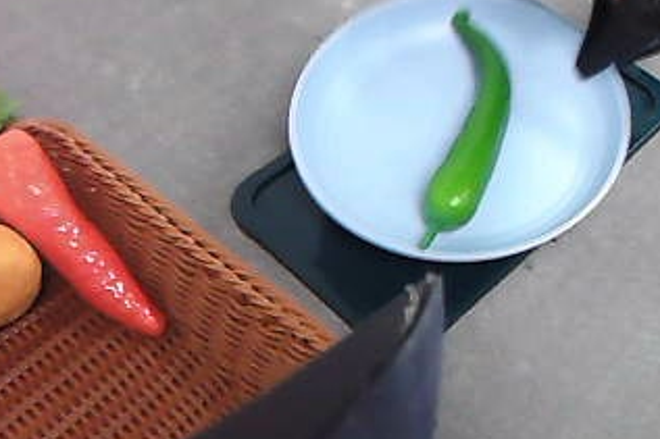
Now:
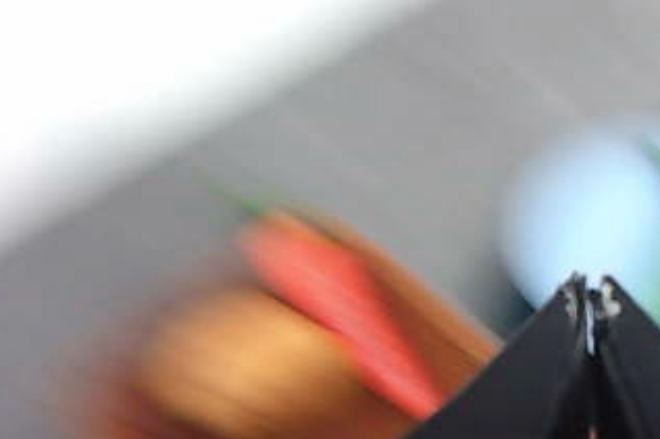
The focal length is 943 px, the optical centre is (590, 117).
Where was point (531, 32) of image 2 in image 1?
out of view
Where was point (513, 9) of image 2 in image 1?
out of view
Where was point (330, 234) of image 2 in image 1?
[46, 136]
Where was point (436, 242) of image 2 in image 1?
[187, 141]
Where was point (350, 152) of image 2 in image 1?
[81, 38]
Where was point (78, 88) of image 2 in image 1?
out of view
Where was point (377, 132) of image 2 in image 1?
[115, 14]
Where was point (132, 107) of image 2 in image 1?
out of view
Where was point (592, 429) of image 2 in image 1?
on the gripper
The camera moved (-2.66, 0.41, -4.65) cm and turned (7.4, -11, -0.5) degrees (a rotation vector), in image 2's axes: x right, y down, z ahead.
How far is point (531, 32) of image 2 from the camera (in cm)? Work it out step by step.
Same point in image 1: out of view, so can't triangulate
Depth by eye ≈ 86.5 cm
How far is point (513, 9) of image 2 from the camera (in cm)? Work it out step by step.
Same point in image 1: out of view, so can't triangulate
Depth by eye ≈ 88.9 cm
